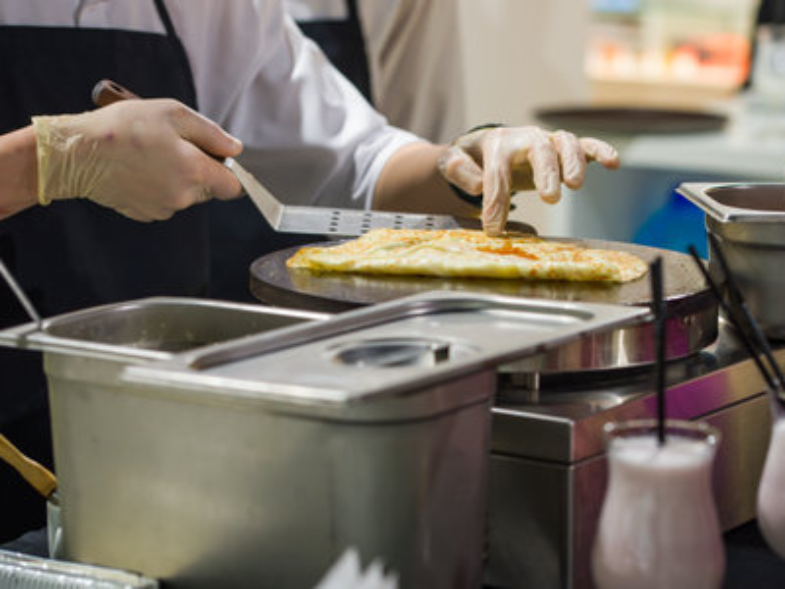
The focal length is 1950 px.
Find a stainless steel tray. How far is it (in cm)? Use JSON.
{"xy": [379, 348], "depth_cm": 122.1}
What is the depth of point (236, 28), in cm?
196.4
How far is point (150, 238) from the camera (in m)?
1.915
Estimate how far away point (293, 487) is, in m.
1.182
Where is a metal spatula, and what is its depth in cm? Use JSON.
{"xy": [316, 214], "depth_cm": 168.0}
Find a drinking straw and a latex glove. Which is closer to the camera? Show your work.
Drinking straw: pixel (660, 346), depth ≈ 117.1 cm
Latex glove: pixel (134, 158), depth ≈ 160.9 cm
Compare the depths: 117.1 < 160.9
Answer: drinking straw
